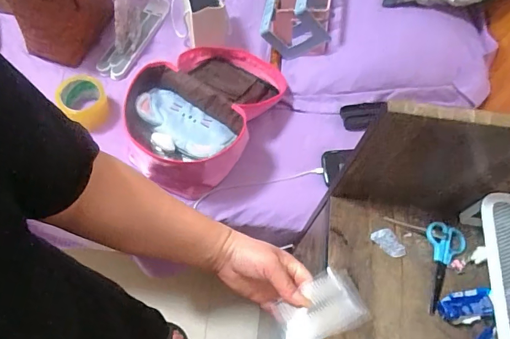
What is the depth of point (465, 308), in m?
0.454
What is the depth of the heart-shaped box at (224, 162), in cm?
78.8
